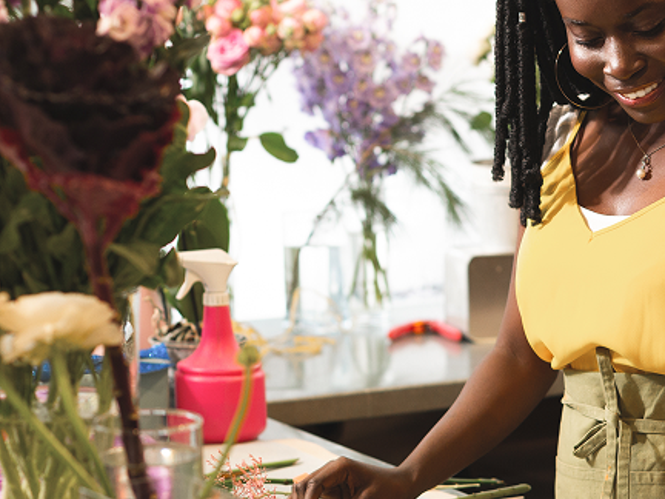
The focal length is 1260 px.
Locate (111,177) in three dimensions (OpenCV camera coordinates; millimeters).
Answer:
(-100, -33, 579)

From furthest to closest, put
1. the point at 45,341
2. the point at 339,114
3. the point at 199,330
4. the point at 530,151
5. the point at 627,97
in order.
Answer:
the point at 339,114 > the point at 199,330 > the point at 530,151 > the point at 627,97 > the point at 45,341

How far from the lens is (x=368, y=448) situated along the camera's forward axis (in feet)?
6.77

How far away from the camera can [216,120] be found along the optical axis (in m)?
2.30

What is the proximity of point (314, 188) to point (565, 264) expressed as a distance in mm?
1496

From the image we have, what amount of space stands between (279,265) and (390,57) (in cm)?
56

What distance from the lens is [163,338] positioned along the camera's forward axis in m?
1.92

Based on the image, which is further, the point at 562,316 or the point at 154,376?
the point at 154,376

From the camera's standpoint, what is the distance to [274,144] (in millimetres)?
2050

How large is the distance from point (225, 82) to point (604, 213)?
117 cm

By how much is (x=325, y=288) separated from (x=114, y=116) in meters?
1.91

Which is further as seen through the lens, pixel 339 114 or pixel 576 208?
pixel 339 114

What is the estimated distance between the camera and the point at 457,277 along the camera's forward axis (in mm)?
2393

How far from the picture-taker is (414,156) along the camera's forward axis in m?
2.53

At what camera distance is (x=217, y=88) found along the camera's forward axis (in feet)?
7.79

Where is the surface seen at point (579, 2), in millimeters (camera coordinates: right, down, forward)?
(239, -240, 1202)

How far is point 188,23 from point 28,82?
167cm

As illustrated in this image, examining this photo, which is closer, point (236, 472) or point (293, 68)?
point (236, 472)

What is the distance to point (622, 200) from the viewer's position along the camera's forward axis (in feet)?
4.37

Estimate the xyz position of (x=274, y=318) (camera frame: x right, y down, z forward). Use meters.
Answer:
(-0.12, 0.15, 2.76)

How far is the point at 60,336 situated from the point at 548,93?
959 mm

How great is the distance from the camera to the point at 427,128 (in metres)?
2.60

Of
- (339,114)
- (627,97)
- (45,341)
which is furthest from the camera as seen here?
(339,114)
